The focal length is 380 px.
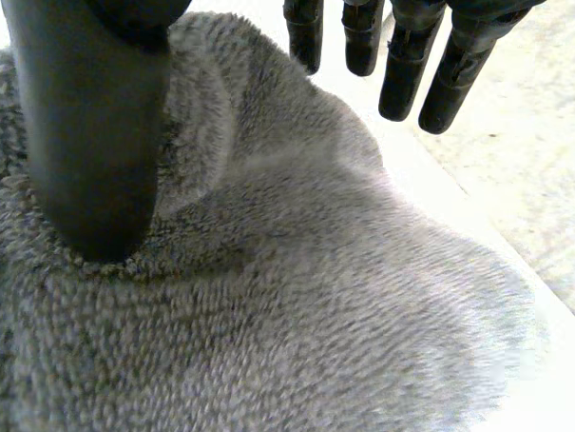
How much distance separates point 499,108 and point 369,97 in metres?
0.245

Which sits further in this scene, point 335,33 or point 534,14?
point 335,33

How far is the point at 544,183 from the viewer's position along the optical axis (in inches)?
22.49

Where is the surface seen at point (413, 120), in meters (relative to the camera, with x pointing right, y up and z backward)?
(0.252, 0.190, -0.740)

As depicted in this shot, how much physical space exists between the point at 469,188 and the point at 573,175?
15.0 centimetres

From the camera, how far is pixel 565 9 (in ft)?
1.865

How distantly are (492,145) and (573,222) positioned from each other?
0.564 feet

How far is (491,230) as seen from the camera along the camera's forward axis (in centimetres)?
59.5

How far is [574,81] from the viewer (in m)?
0.552

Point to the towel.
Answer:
[310, 318]

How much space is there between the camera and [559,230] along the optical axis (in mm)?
553

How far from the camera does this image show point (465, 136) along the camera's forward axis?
0.665 meters

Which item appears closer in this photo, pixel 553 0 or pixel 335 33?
pixel 553 0

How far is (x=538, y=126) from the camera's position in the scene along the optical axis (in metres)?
0.583

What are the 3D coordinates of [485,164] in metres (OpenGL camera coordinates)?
(0.339, 0.089, -0.637)

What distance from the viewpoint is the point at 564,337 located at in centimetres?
45.4

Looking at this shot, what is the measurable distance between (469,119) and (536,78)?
0.375 feet
